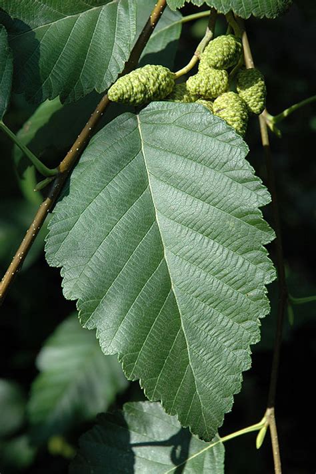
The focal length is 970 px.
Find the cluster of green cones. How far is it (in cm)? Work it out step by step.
Position in the image: (201, 85)
Opposite edges: (113, 84), (265, 86)
Apparent size = √((265 − 113)² + (86 − 84)²) = 152 px
True size ≈ 4.3 cm
Distance = focal length × true size ÷ apparent size = 970 × 4.3 ÷ 152 = 27.4 cm
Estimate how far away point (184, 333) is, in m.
0.27
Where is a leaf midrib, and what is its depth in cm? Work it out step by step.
Position in the image: (171, 279)
Opposite edges: (139, 117), (208, 434)
Apparent size = √((208 − 139)² + (434 − 117)²) = 324 px
True size ≈ 9.5 cm
Distance = focal length × true size ÷ apparent size = 970 × 9.5 ÷ 324 = 28.4 cm
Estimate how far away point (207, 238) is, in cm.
27.2
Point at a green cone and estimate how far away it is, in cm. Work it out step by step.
Position in the image: (143, 85)
Opposite edges: (108, 95), (174, 76)
Apparent size = √((174 − 108)² + (95 − 76)²) = 69 px
True size ≈ 1.9 cm
Distance = focal length × true size ÷ apparent size = 970 × 1.9 ÷ 69 = 26.7 cm
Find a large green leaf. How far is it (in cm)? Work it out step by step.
Position in the image: (169, 254)
Opposite edges: (145, 110), (203, 438)
Apparent size = √((203 − 145)² + (438 − 110)²) = 333 px
True size ≈ 9.3 cm
Distance = focal length × true size ÷ apparent size = 970 × 9.3 ÷ 333 = 27.1 cm
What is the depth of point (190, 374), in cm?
27.0
